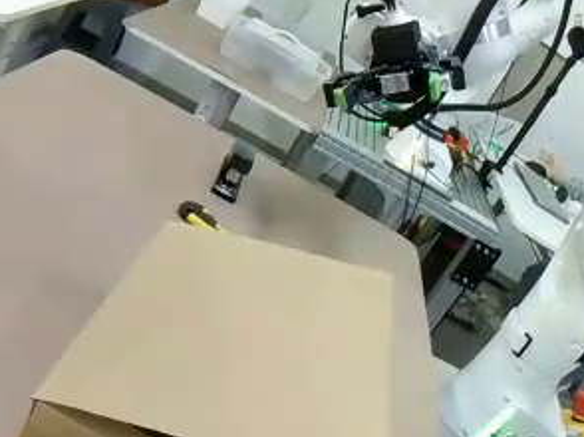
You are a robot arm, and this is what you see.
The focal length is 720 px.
What's farther from the viewpoint: the box @ (229, 382) or the spot at pixel (221, 265)? Answer in JSON.
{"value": "spot at pixel (221, 265)"}
Which of the two, the spot at pixel (459, 38) or the spot at pixel (457, 157), is further from the camera? Answer in JSON.
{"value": "spot at pixel (457, 157)"}
Give me the depth of the spot at pixel (477, 145). In feet, please. Answer in JSON.
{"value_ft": 8.3}
What's the camera's distance to the spot at pixel (579, 308)? In feet, please. Answer in JSON.
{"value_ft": 2.8}
Looking at this photo, what's the depth of the spot at pixel (285, 74)? In feet, please. Answer in JSON.
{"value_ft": 6.7}
How far off is the spot at pixel (285, 74) from the spot at pixel (459, 38)? In feet, please. Answer in JSON.
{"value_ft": 4.1}
Give me the direct distance from the spot at pixel (287, 98) to the box @ (229, 382). In feet, please. Answer in JSON.
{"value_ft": 5.5}
More than 4 feet between the camera and the spot at pixel (287, 98)? Answer in JSON.
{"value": true}
